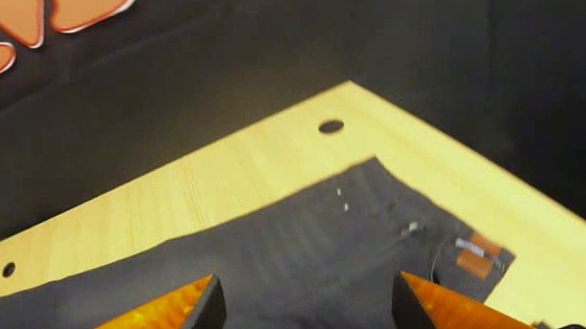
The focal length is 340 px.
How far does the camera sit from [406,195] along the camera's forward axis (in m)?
0.495

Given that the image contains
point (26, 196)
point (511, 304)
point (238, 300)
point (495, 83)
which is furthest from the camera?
point (495, 83)

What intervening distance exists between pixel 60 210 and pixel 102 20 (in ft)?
1.674

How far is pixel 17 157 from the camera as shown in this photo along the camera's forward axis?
1.739 ft

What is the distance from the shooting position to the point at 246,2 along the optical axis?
0.549 m

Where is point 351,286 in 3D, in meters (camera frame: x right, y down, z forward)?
(0.072, 0.174, 0.393)

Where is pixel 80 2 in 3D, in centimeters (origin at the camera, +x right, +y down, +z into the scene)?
(-35.1, -28.6, 40.7)

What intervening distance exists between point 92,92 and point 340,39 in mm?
533

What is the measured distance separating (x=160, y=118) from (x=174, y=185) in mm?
158

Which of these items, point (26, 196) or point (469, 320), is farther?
point (26, 196)

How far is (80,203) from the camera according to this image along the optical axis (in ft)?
2.229

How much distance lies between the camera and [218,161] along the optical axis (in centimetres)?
70.2

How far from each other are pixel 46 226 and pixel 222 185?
1.582ft

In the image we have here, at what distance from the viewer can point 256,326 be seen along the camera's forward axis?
1.244 feet

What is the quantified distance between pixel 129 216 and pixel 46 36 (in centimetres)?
42.0

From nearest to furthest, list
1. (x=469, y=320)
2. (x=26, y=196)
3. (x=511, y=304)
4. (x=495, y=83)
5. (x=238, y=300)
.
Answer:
(x=469, y=320) < (x=511, y=304) < (x=238, y=300) < (x=26, y=196) < (x=495, y=83)

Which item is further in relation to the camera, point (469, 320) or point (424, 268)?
point (424, 268)

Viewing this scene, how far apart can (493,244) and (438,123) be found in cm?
63.6

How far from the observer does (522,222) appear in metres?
0.404

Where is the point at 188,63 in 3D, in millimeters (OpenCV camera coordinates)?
(-198, -211, 585)

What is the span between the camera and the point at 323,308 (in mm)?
379

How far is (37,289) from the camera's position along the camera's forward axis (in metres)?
0.486

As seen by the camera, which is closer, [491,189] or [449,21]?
[491,189]
